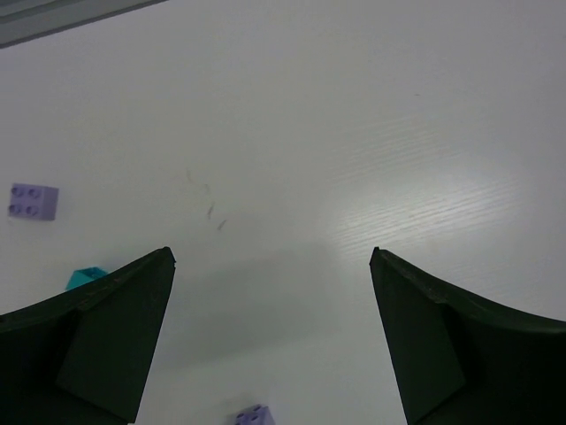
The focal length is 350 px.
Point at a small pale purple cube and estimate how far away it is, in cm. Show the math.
Pixel: (32, 201)
Opposite edges: (31, 218), (35, 185)
Span in pixels = √((35 − 31)² + (218 − 185)²) = 33 px
True span ≈ 3.0 cm
Distance from the camera = focal length × true span ÷ span in pixels = 350 × 3.0 ÷ 33 = 31.8 cm
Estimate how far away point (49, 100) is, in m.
0.342
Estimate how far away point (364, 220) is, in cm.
31.5
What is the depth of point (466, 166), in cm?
31.3
